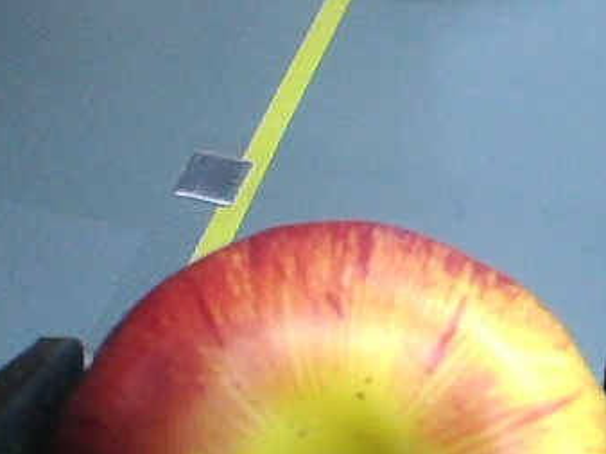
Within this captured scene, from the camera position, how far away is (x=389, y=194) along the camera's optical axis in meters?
1.60

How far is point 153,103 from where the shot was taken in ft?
5.93

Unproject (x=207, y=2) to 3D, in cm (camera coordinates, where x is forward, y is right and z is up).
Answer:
(200.9, -21.9, 51.2)

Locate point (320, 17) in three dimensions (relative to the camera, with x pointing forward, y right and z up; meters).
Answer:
(1.940, 0.037, 0.466)

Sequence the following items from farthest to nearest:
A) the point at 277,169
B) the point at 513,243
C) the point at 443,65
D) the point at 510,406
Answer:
the point at 443,65 > the point at 277,169 > the point at 513,243 > the point at 510,406

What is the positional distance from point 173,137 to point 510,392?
1.67m

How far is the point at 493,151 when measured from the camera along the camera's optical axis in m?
1.64

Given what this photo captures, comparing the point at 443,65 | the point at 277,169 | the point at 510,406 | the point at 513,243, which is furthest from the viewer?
the point at 443,65

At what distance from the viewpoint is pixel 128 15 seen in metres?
2.00

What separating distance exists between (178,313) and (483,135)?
5.283 ft

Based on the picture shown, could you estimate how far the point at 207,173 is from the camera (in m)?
1.67

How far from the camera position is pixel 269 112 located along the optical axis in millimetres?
1761

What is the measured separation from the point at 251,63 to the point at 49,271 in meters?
0.61

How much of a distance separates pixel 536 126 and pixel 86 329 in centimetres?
89.8

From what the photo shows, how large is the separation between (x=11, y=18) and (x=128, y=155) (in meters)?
0.56

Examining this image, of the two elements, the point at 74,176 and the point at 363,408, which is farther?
the point at 74,176

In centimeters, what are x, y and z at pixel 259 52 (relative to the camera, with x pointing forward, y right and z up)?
(187.9, -9.4, 37.2)

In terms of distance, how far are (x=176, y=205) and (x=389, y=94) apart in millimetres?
484

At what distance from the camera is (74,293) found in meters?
1.52

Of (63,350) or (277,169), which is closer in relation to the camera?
(63,350)

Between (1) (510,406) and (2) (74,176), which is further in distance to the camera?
(2) (74,176)

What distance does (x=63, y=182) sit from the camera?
168.9 centimetres

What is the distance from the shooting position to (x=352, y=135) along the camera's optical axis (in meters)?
1.70
